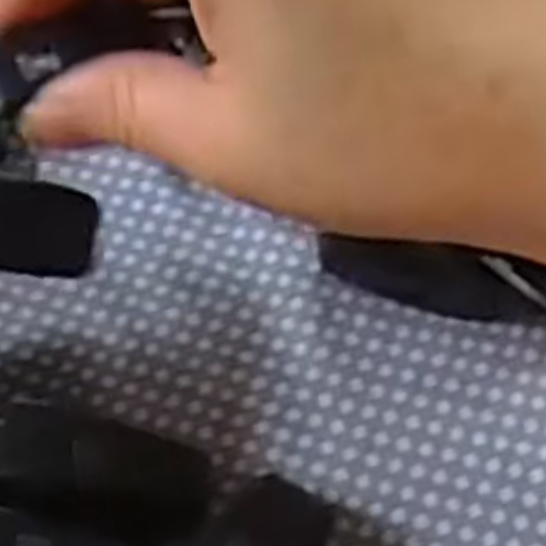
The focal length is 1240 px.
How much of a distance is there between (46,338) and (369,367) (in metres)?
0.07

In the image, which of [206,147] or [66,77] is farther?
[66,77]

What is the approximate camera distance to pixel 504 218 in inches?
8.16

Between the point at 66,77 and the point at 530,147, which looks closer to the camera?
the point at 530,147

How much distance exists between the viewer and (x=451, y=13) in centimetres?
20.3

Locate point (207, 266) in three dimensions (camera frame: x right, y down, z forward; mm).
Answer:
(-15, -1, 293)

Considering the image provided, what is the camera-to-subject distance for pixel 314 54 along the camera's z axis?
202 mm

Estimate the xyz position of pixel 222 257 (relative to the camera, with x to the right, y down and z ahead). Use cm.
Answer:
(-1.2, -0.4, 29.4)

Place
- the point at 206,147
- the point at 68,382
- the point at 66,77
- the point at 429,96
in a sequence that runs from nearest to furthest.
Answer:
the point at 429,96, the point at 206,147, the point at 66,77, the point at 68,382

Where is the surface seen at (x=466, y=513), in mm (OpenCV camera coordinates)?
(42, 52, 266)

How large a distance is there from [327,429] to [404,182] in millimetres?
86

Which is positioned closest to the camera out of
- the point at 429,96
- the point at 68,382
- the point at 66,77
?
the point at 429,96

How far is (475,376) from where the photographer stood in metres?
0.28

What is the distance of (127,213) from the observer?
300 millimetres

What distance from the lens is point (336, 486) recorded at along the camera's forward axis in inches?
10.57

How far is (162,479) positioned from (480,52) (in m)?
0.11

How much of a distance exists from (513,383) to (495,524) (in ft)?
0.11

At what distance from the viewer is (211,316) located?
0.943 feet

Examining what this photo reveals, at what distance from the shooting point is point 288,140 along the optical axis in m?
0.21

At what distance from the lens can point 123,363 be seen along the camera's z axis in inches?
11.12

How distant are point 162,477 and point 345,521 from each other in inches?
1.62

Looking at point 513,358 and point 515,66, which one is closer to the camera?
point 515,66

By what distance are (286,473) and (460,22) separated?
0.11m
